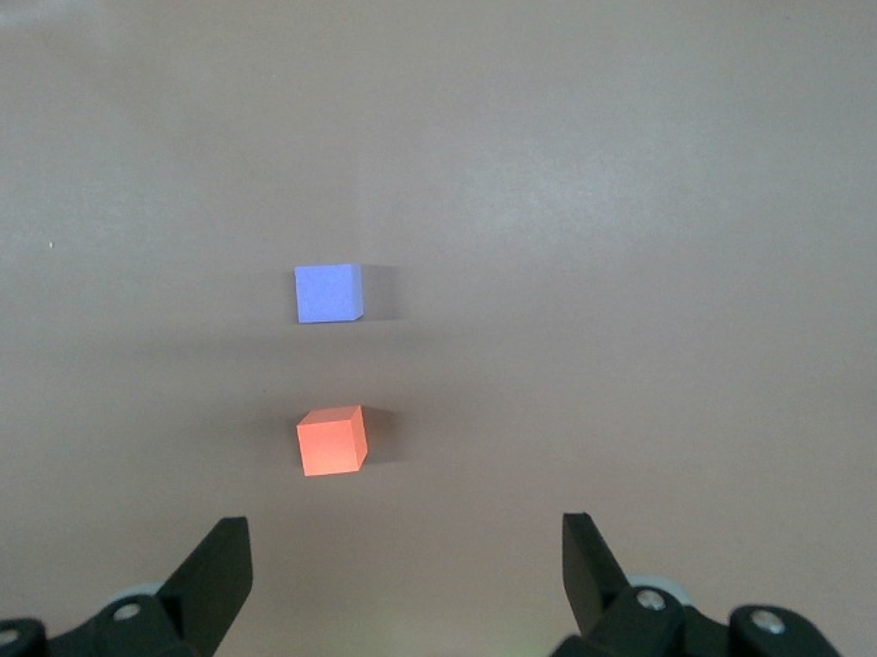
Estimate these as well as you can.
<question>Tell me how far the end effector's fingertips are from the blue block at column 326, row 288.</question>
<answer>about 41.7 cm</answer>
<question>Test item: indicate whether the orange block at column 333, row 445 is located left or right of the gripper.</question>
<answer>left</answer>
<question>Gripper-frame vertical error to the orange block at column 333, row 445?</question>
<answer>down by 11.6 cm</answer>
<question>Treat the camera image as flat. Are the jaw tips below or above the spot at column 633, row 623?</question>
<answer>above</answer>
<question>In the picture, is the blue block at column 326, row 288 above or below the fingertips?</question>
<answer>above</answer>
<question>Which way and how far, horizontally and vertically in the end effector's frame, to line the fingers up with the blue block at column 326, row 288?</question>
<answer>left by 10.5 cm, then up by 5.8 cm</answer>
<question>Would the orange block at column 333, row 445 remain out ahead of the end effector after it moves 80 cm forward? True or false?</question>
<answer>false</answer>
